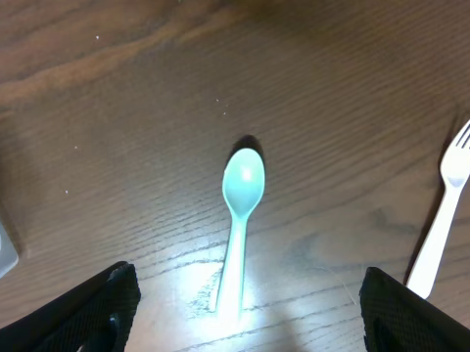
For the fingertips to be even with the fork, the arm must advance 16.2 centimeters.
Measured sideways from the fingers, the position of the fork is 16.8 centimeters right.
